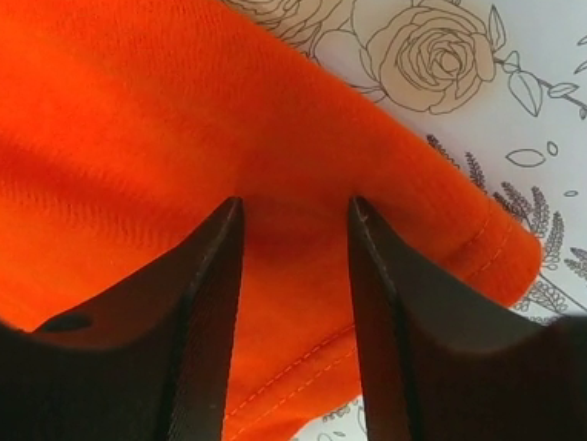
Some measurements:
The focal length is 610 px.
- Which way is the orange cloth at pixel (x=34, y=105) from the fingertips, left or right, and how far? Use inches. Answer in JSON. Count right as positive.
- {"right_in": -2.5}
- Determine the axial distance between the fingertips and the orange cloth. Use inches. Answer in JSON.
- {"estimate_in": 0.6}
